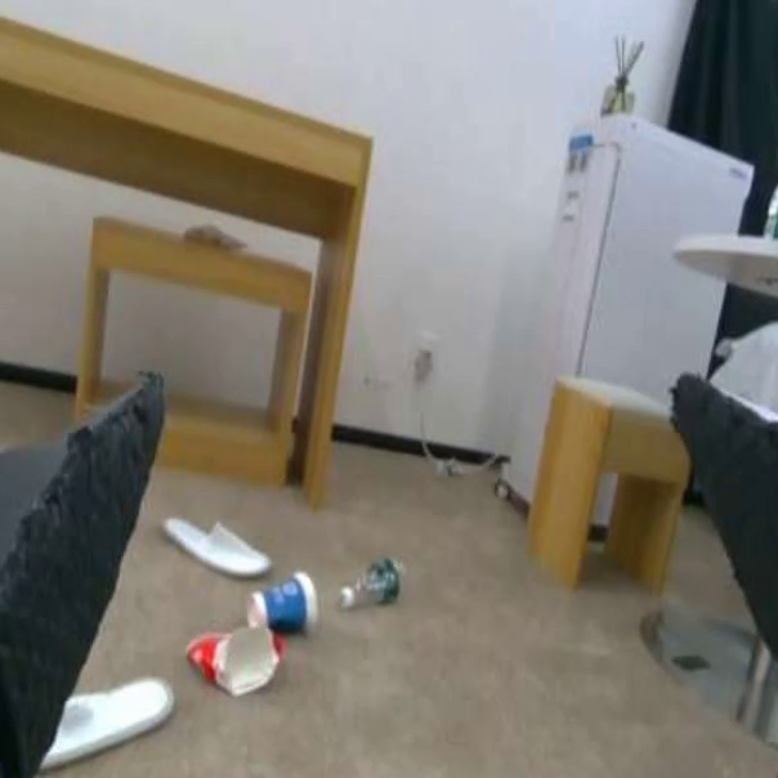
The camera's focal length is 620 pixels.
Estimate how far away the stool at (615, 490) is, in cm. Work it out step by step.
Actual span: about 40.2 cm
Opposite edges: (538, 475), (680, 503)
Span in the image = sqrt((680 - 538)^2 + (503 - 475)^2) = 145 px
Depth = focal length * actual span / span in the image = 620 * 40.2 / 145 = 171.9 cm
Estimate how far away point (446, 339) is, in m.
2.427
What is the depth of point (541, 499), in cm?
179.7
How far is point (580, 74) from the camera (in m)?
2.419
